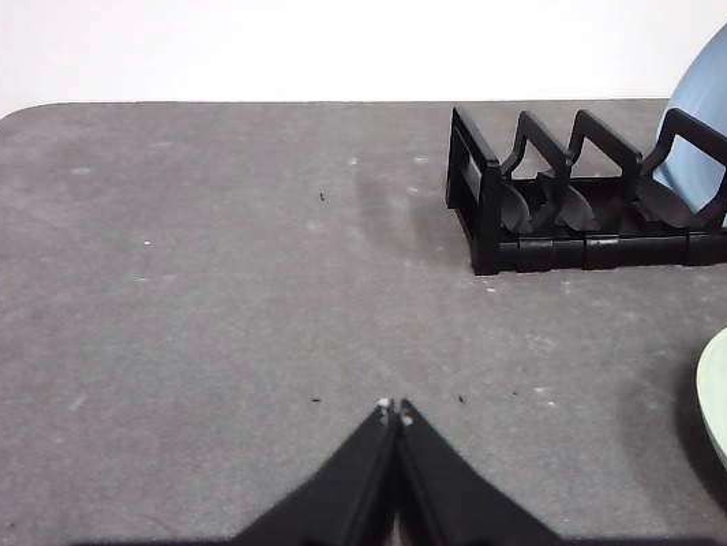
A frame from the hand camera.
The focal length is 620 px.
which farther the spot at pixel (595, 359) or the spot at pixel (424, 115): the spot at pixel (424, 115)
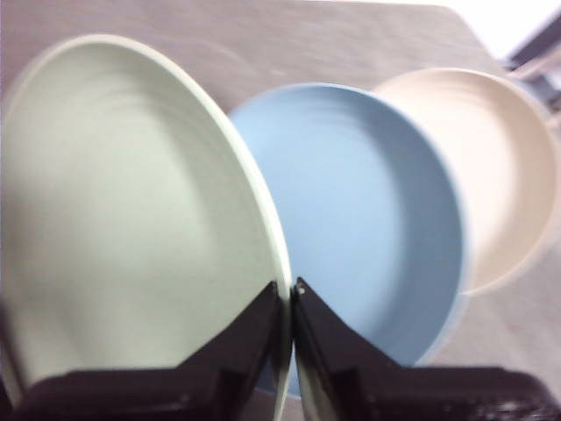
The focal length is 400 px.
which farther the green plate located at (132, 211) or the spot at pixel (95, 43): the green plate located at (132, 211)
